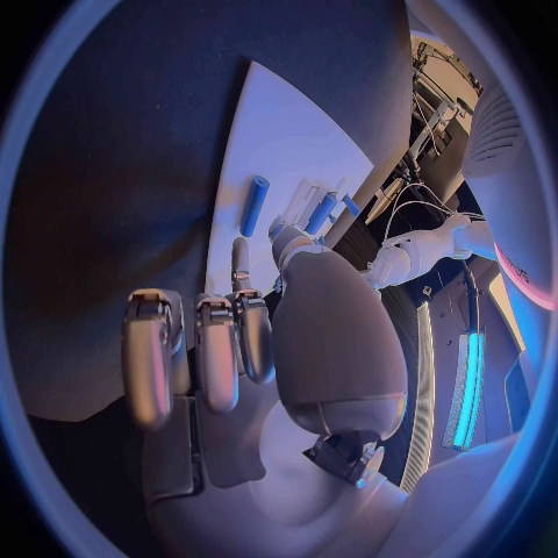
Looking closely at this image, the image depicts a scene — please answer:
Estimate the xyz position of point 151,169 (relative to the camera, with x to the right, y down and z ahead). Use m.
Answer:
(-0.072, -0.051, 0.066)

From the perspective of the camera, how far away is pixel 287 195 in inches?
6.84

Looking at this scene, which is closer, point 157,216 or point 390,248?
point 157,216

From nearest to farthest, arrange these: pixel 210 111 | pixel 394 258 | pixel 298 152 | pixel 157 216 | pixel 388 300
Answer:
pixel 210 111 < pixel 157 216 < pixel 298 152 < pixel 394 258 < pixel 388 300

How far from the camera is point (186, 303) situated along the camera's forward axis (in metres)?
0.191

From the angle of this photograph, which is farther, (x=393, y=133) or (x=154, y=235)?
(x=393, y=133)

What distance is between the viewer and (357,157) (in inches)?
8.44

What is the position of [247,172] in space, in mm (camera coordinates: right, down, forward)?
(-22, -68, 113)

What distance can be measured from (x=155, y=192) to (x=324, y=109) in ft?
0.498

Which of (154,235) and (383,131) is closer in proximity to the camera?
(154,235)

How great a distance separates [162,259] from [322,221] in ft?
0.680

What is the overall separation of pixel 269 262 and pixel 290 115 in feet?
0.676

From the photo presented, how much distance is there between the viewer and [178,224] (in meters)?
0.107

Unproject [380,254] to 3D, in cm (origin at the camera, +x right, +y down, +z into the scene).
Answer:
(29.4, -5.4, 37.3)

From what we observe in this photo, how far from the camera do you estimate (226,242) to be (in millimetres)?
159

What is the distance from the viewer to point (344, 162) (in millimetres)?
200

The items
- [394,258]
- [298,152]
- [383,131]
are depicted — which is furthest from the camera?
[394,258]

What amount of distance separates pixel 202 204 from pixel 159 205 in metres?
0.034

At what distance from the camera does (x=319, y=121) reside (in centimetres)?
11.6

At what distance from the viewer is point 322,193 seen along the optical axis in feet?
0.623

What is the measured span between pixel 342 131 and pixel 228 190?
0.149 meters

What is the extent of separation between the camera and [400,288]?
219.1cm
